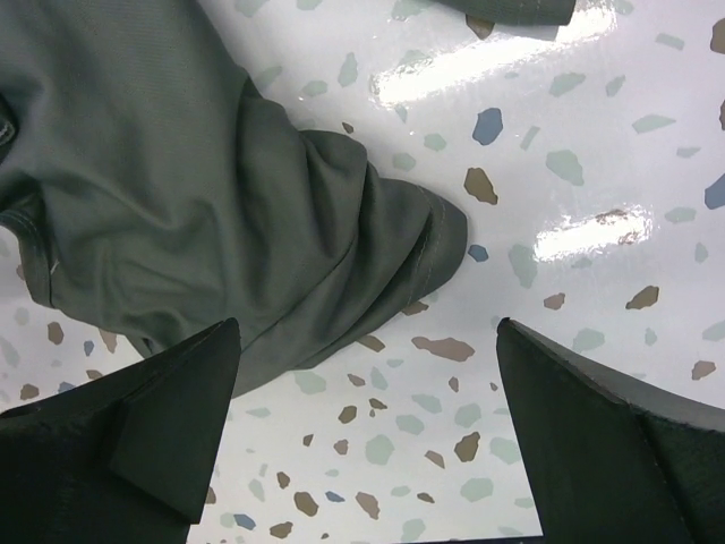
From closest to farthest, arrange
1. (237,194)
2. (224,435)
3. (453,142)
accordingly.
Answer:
(237,194) < (453,142) < (224,435)

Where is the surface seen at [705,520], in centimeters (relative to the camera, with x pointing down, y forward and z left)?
(3.3, 6.1, -4.6)

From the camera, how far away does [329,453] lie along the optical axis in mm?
262

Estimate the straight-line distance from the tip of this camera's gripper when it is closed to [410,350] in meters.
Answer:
0.088

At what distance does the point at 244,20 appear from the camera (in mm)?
202

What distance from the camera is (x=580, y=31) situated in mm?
177

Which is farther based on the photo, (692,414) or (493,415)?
(493,415)

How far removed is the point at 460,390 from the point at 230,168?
0.509 ft

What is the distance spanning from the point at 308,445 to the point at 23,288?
0.202 meters

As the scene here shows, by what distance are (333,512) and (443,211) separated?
19.9 centimetres

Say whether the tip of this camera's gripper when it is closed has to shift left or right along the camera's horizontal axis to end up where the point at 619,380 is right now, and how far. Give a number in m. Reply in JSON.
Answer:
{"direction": "right", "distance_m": 0.053}

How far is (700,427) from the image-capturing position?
0.201 feet

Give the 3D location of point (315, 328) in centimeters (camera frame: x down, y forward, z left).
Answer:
(2.3, 20.6, 2.6)

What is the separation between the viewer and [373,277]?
0.651 ft

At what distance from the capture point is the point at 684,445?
0.200 ft

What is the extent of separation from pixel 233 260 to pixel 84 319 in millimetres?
123

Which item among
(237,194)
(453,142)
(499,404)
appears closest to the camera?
(237,194)

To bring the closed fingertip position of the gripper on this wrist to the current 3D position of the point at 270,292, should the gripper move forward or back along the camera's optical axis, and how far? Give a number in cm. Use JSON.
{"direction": "forward", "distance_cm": 4.5}

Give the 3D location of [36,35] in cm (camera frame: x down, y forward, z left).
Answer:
(-10.0, 18.1, 13.7)

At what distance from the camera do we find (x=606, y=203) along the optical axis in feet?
0.633

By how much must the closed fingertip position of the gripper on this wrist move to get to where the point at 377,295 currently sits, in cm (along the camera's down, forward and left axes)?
(-1.0, 5.6, -0.4)

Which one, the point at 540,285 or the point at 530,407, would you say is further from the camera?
the point at 540,285

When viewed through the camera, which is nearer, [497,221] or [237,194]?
[237,194]

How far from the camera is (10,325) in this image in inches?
11.20

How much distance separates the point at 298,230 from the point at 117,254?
105 mm

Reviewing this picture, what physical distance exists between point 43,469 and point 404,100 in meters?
0.183

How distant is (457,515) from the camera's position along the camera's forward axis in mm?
256
